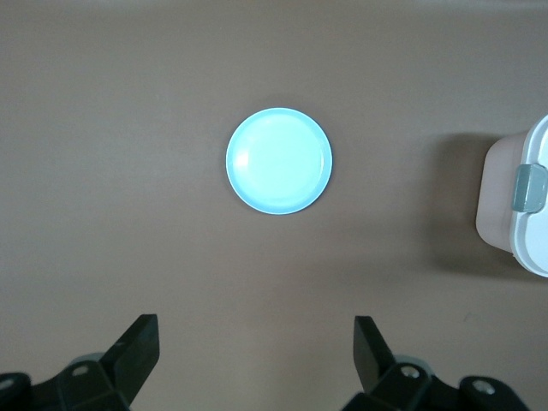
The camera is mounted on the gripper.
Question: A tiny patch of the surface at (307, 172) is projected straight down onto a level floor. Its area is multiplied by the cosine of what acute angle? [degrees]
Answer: Approx. 2 degrees.

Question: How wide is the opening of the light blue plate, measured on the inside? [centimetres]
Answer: Approx. 17.2 centimetres.

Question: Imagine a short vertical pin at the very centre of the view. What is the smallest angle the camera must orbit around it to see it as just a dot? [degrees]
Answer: Approx. 4 degrees.

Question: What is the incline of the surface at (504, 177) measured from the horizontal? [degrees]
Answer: Approx. 81 degrees.

